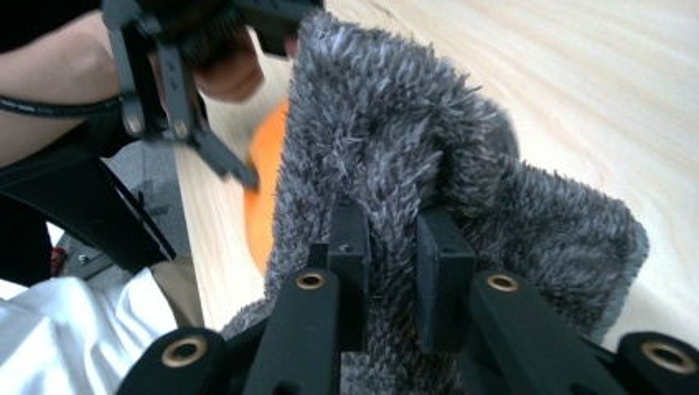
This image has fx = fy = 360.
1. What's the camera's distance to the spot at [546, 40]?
11.3 inches
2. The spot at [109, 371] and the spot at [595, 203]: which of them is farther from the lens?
the spot at [109, 371]
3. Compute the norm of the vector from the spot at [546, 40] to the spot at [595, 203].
9.9 inches
